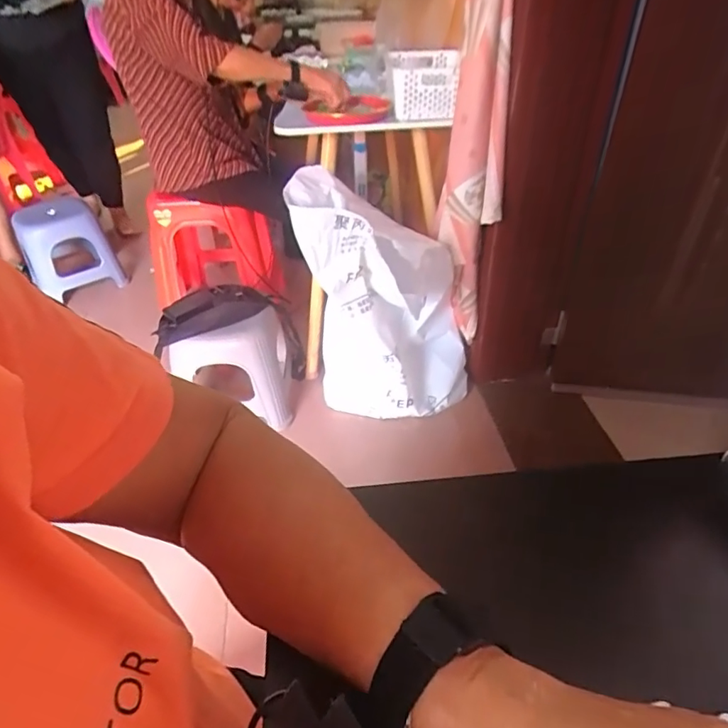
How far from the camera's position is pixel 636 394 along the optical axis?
1.487 meters

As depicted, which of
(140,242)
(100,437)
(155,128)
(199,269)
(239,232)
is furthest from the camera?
(140,242)

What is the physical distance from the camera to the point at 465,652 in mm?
190

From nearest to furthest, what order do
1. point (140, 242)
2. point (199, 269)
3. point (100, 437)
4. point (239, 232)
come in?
point (100, 437)
point (239, 232)
point (199, 269)
point (140, 242)

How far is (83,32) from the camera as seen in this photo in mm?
1849

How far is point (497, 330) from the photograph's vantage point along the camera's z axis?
5.078 ft

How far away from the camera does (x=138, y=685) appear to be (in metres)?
0.195

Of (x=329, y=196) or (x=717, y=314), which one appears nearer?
(x=329, y=196)

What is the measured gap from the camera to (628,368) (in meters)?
1.564

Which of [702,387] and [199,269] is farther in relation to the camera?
[199,269]

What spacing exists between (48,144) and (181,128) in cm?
108.5

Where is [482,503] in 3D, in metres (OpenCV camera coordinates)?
(0.084, 0.099, 0.365)

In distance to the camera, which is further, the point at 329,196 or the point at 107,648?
the point at 329,196

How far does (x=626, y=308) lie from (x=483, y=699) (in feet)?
4.962

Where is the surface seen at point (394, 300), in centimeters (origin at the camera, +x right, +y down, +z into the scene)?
(7.5, -15.8, 127.6)

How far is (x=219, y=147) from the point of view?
1.346 meters

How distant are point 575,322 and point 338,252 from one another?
2.457ft

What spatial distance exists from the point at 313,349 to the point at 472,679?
135.0cm

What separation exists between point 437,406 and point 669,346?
2.333ft

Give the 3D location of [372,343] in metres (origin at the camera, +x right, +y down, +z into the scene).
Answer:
(0.021, -0.053, 1.309)

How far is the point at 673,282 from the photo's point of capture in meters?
1.388

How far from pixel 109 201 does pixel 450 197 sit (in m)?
1.769

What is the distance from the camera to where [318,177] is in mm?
1137
